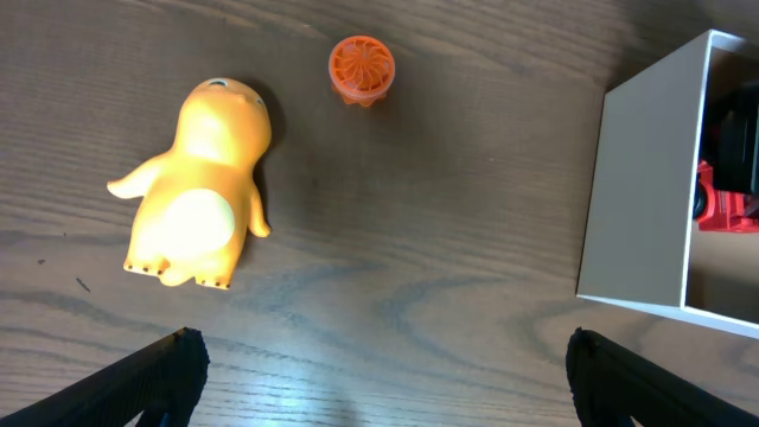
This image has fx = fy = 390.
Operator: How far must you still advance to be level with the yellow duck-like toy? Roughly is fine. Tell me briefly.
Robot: 14 cm forward.
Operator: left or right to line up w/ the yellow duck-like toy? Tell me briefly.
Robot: Left, I think.
